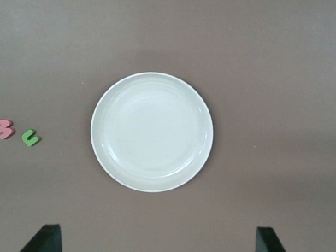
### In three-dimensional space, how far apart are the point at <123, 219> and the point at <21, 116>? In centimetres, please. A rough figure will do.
Around 25 centimetres.

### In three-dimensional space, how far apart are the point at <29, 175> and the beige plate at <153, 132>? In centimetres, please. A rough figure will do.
Around 23 centimetres.

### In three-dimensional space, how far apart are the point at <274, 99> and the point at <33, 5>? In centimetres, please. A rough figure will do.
Around 42 centimetres.

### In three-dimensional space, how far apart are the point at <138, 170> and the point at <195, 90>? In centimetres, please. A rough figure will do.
Around 17 centimetres.

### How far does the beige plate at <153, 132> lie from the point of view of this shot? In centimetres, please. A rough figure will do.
It's 56 centimetres away.

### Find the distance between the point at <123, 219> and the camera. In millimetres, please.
594 millimetres or so.

